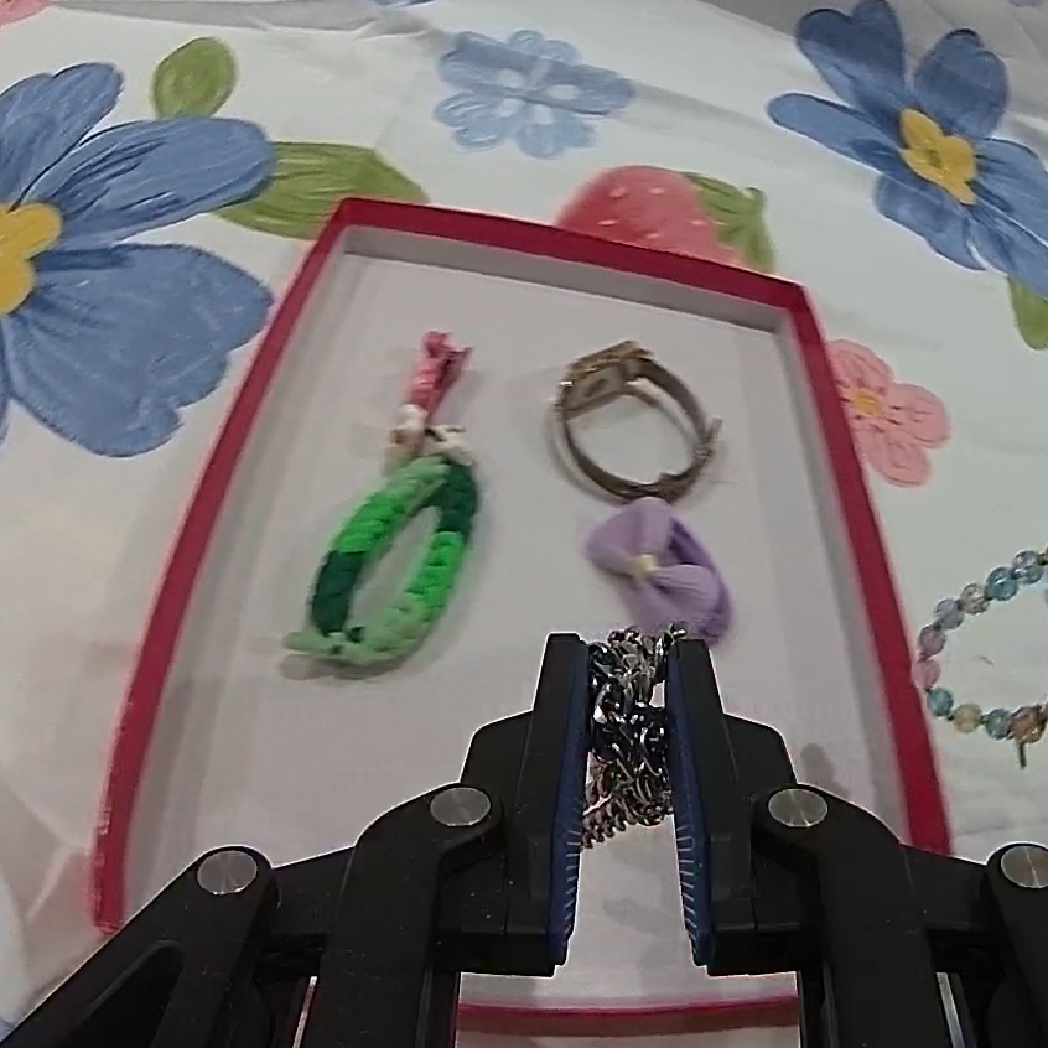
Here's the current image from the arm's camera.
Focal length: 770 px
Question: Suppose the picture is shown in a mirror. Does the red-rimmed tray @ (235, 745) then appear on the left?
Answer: No

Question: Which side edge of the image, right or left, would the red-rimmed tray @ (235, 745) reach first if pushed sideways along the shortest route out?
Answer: Left

